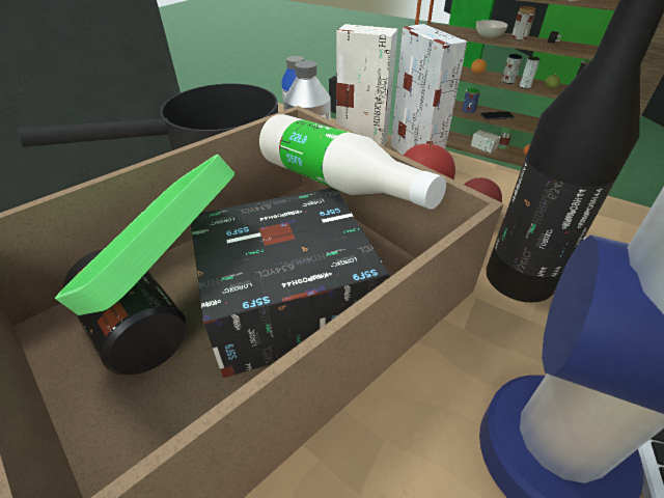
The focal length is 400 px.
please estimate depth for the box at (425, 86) About 56.7 centimetres
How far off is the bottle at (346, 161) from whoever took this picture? About 38.7 centimetres
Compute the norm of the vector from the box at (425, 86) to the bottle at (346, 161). About 25.9 centimetres
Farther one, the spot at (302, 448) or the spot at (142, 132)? The spot at (142, 132)
